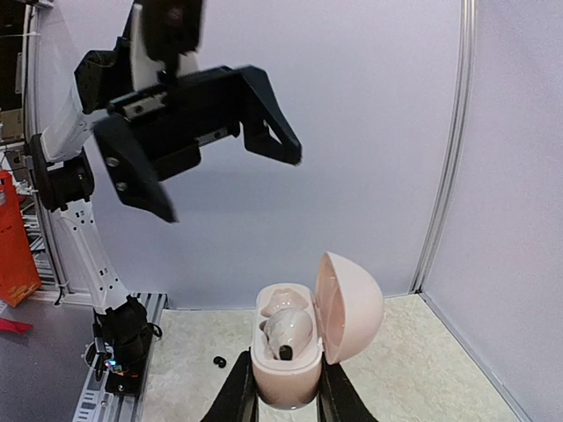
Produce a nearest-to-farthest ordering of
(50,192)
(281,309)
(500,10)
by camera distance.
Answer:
(281,309) → (50,192) → (500,10)

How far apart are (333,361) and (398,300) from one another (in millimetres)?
788

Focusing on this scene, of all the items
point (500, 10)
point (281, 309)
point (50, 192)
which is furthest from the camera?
point (500, 10)

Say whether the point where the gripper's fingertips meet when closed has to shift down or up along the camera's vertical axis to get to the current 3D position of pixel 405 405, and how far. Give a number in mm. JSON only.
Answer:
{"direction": "down", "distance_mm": 317}

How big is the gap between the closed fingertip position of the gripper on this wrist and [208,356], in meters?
0.54

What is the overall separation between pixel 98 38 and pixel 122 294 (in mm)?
513

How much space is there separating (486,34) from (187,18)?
2.412 ft

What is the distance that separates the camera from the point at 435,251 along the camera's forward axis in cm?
78.4

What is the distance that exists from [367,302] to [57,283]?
84.7 cm

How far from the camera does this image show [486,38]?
0.53 meters

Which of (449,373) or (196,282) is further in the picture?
(196,282)

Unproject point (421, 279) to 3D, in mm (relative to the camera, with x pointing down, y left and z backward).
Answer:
(209, -421, -826)

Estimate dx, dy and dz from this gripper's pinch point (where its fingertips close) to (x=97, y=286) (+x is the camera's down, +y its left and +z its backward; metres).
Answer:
(0.075, 0.310, -0.331)

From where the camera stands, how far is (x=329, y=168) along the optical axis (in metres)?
0.67

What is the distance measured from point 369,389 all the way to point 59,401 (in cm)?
59.3

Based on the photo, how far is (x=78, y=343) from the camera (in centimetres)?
50.8

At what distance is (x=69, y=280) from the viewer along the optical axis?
25.56 inches

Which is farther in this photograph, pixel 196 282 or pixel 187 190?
pixel 196 282

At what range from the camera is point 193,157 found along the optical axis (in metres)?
0.23

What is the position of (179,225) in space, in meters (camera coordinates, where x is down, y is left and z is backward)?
(0.036, 0.235, -0.659)

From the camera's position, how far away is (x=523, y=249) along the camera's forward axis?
0.48 meters

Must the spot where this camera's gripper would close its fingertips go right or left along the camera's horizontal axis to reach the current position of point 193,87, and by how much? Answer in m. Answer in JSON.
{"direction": "left", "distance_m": 0.064}

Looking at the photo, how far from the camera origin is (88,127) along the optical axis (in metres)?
0.32

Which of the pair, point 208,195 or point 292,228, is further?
point 292,228

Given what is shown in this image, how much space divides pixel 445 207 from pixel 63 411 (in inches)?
38.99

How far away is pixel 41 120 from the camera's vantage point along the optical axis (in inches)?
19.76

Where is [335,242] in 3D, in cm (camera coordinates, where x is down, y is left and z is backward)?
(8.1, -13.3, -74.1)
